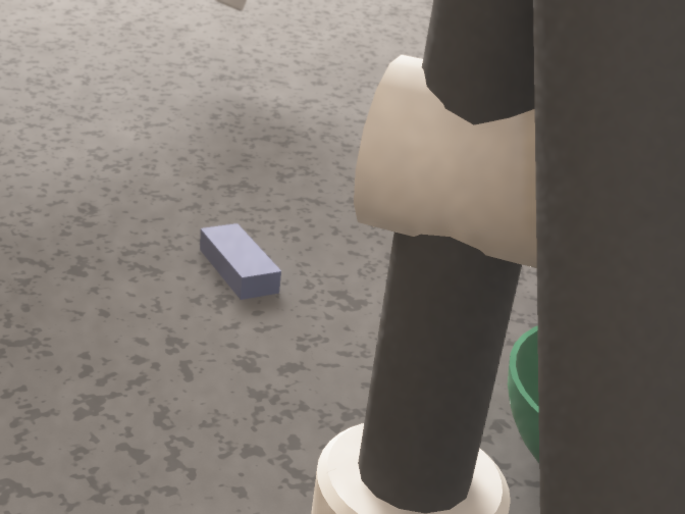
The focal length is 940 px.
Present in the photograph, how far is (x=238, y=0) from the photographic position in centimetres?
88.6

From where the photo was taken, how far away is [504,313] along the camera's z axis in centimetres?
34.4

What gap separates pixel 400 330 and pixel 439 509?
0.082 metres

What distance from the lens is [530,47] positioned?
29.4 centimetres

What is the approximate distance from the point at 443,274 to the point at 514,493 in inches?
6.54

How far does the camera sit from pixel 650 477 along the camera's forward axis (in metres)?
0.242

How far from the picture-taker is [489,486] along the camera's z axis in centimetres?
39.6

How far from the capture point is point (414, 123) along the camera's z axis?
0.308 m

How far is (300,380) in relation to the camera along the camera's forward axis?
1.664 feet

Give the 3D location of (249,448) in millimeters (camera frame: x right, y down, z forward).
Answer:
(-45, 93, 453)

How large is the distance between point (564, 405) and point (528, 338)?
22.5 centimetres

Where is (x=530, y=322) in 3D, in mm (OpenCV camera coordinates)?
(117, 41, 591)

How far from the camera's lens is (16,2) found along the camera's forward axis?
1.143m

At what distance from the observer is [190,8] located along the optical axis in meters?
1.206

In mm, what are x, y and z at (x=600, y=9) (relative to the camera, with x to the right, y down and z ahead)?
(65, -63, 241)

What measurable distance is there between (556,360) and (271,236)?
41.8 centimetres
